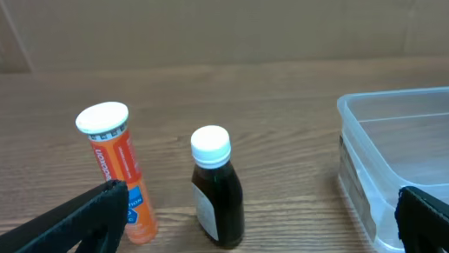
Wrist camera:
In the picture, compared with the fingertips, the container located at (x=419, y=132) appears higher.
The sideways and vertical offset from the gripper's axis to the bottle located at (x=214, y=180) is 3.6 cm to the left and 8.2 cm down.
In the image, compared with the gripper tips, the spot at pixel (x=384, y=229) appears lower.
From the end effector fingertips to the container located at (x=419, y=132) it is 29.5 cm.
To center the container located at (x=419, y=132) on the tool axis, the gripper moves 18.4 cm to the right and 10.7 cm down.
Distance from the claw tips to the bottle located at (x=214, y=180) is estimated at 13.2 cm.
